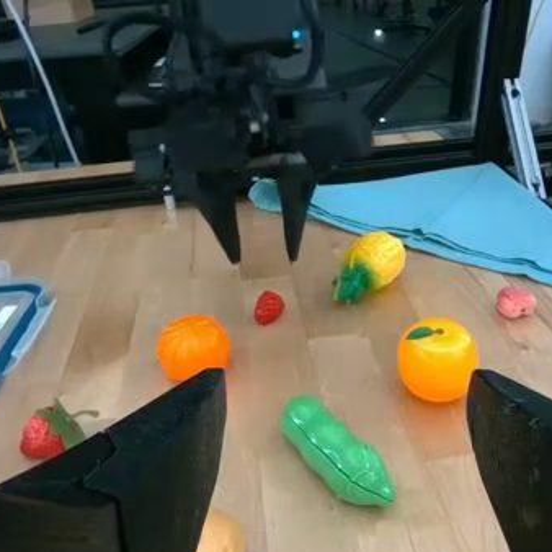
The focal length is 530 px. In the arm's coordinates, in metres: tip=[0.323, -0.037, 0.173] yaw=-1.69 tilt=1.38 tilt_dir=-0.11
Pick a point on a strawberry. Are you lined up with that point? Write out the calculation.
Strawberry: at (54, 433)
Where the gripper would land if it went straight down: below the image
Error right in the image ≈ -0.168 m
Error up in the image ≈ 0.147 m
Image right, in the arm's axes = (cos(yaw), sin(yaw)) = (cos(-1.69), sin(-1.69)) = (-0.119, -0.993)
Image up, in the arm's axes = (-sin(yaw), cos(yaw)) = (0.993, -0.119)
Move = error right · image right + error up · image up = -0.168 · (-0.119, -0.993) + 0.147 · (0.993, -0.119) = (0.166, 0.149) m
Target = tip + move = (0.323, -0.037) + (0.166, 0.149) = (0.489, 0.112) m
Length of the move = √(0.166² + 0.149²) = 0.223 m
Lined up (within 0.02 m)? 0.223 ≥ 0.02, so no
